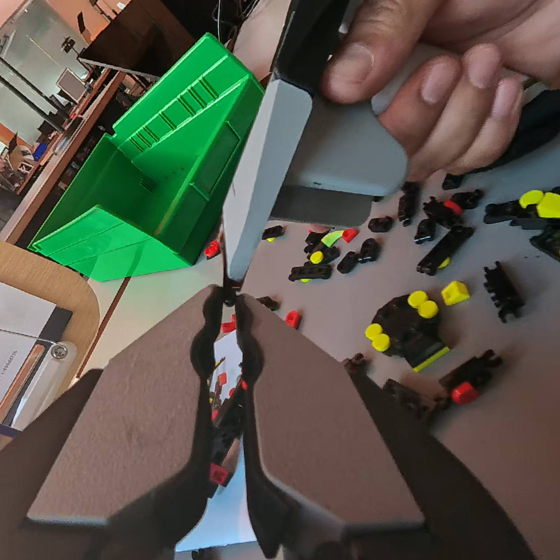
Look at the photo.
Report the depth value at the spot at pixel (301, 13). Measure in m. Looks like 0.139 m.
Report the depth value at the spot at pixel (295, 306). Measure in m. Looks like 0.256 m.
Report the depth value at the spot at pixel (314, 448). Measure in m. Looks like 0.074 m.
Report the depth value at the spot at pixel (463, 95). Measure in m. Looks like 0.177 m.
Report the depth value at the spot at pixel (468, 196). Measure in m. Looks like 0.215 m.
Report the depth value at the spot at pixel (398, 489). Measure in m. Looks like 0.068 m.
